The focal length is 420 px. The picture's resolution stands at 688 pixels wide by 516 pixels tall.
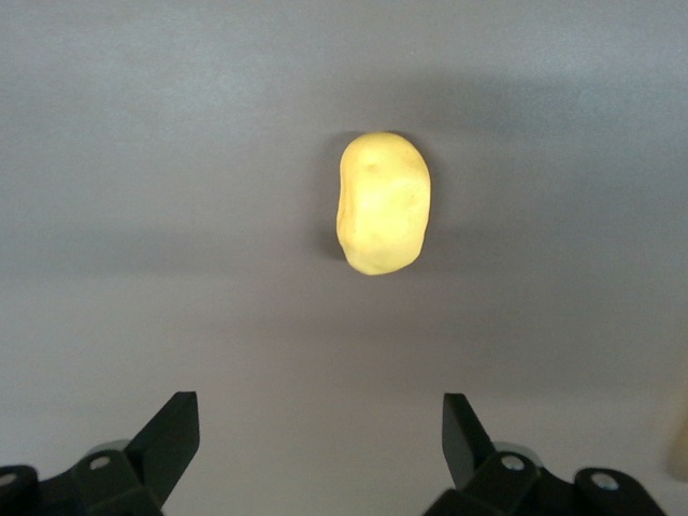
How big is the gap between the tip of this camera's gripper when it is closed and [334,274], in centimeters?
16.0

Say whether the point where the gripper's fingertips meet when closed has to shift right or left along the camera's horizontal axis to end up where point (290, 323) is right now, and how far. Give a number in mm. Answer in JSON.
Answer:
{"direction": "left", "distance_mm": 35}

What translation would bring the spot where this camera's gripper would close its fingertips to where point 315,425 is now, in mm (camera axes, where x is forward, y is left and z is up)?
(209, 18, -84)

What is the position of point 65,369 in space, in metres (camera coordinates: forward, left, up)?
(0.351, 0.240, -0.091)

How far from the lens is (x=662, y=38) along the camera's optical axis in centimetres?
25.4

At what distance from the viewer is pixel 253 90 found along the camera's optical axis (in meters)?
0.265

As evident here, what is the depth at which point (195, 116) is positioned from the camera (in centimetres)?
27.2

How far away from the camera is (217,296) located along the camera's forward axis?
32.3 cm

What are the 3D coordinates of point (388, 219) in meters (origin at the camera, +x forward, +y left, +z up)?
(0.249, -0.025, 0.025)

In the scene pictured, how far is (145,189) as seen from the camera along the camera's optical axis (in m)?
0.290

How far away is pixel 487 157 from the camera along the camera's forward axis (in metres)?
0.282

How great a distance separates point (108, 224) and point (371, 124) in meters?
0.202

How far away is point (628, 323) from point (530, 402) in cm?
10.4

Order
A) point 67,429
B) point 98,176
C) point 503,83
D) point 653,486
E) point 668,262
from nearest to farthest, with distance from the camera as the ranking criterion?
point 503,83, point 98,176, point 668,262, point 67,429, point 653,486

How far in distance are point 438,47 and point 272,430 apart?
33.2 cm

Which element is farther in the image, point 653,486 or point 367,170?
point 653,486

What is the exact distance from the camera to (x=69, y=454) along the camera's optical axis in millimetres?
388

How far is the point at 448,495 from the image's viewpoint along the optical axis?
86 mm

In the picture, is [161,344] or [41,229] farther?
[161,344]

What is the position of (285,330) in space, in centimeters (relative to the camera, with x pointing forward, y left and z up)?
(33.5, 5.0, -5.5)

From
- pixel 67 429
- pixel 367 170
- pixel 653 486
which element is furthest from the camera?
pixel 653 486

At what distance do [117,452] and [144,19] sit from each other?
25.0 centimetres

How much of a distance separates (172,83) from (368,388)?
0.273 metres

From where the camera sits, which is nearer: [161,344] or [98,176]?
[98,176]

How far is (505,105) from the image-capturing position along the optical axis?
269 millimetres

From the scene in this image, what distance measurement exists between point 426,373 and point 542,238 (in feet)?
0.469

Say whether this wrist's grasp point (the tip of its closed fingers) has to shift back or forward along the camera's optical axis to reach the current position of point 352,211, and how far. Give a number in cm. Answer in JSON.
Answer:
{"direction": "forward", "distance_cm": 8.7}
